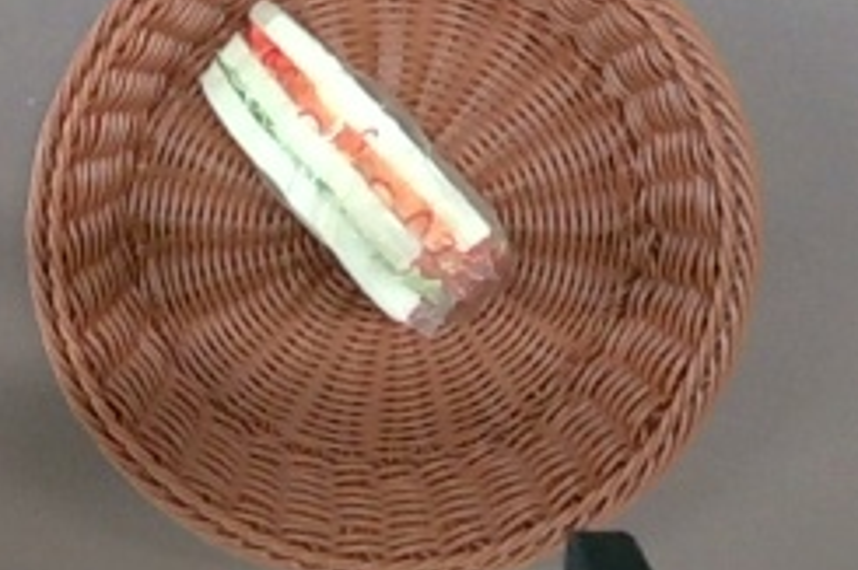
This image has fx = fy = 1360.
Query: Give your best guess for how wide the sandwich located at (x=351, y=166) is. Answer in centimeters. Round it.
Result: 5
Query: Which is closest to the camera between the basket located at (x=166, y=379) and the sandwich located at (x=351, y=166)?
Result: sandwich
